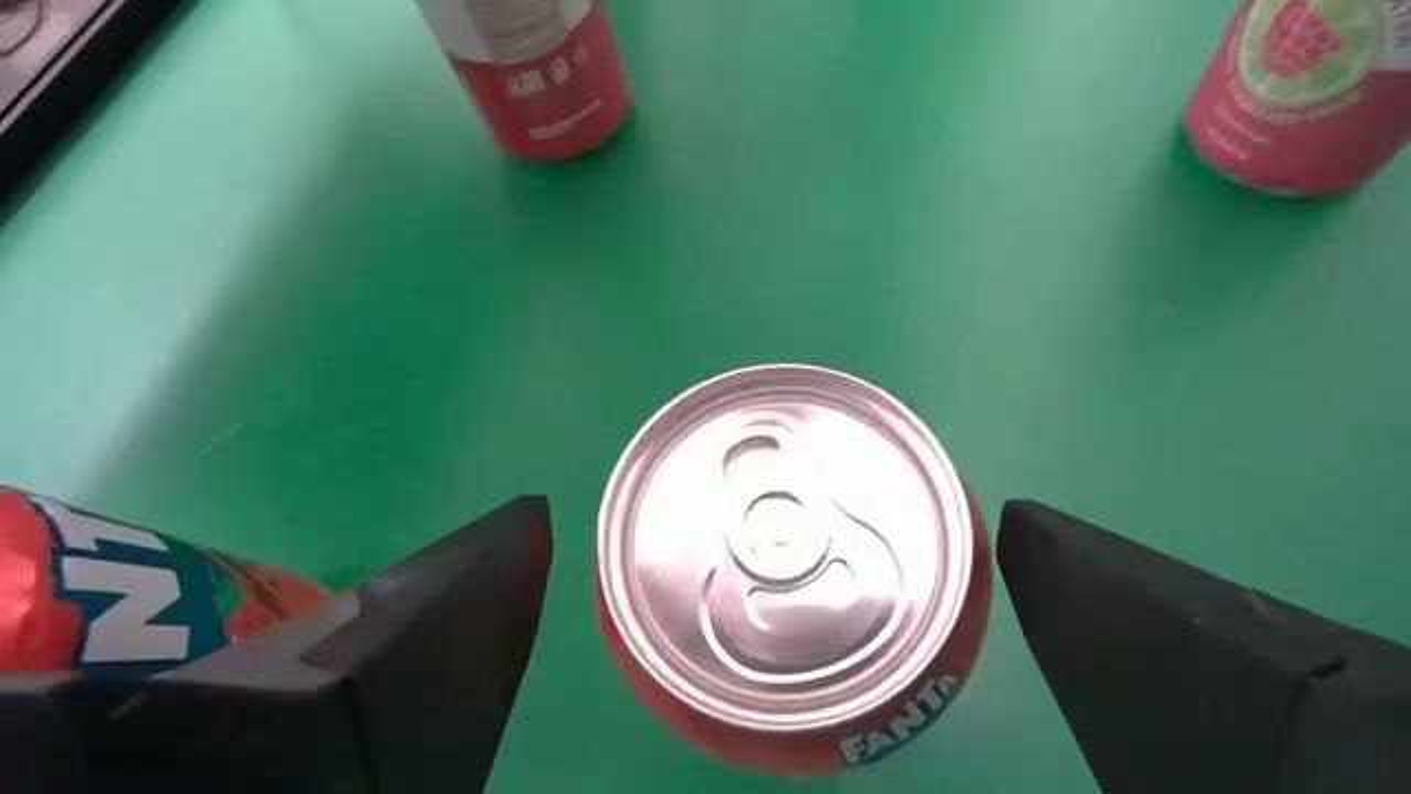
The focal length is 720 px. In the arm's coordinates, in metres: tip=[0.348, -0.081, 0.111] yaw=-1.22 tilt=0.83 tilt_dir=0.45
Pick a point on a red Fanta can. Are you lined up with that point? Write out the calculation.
Red Fanta can: at (788, 565)
Where the gripper would land, going straight down: (777, 528)
Gap right in the image ≈ 0.002 m
Gap up in the image ≈ -0.007 m
Image right, in the arm's axes = (cos(yaw), sin(yaw)) = (cos(-1.22), sin(-1.22)) = (0.344, -0.939)
Image up, in the arm's axes = (-sin(yaw), cos(yaw)) = (0.939, 0.344)
Move = gap right × image right + gap up × image up = 0.002 × (0.344, -0.939) + (-0.007) × (0.939, 0.344) = (-0.006, -0.004) m
Goal = tip + move = (0.348, -0.081) + (-0.006, -0.004) = (0.342, -0.085) m
Length of the move = √((-0.006)² + (-0.004)²) = 0.007 m
Lined up (within 0.02 m)? 0.007 < 0.02, so yes
